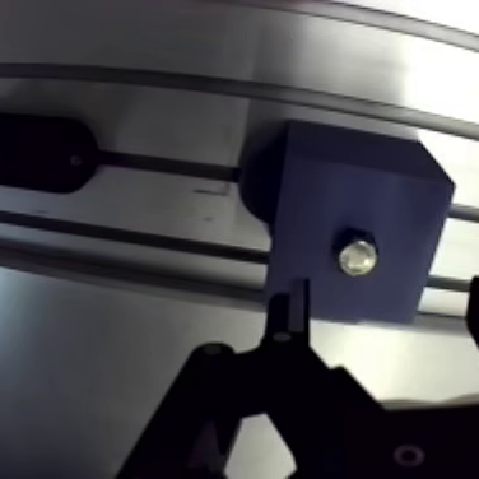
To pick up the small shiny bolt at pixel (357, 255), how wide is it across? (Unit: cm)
Best guess: 1.7 cm.

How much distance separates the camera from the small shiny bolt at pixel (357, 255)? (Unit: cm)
Maybe 21.0 cm.

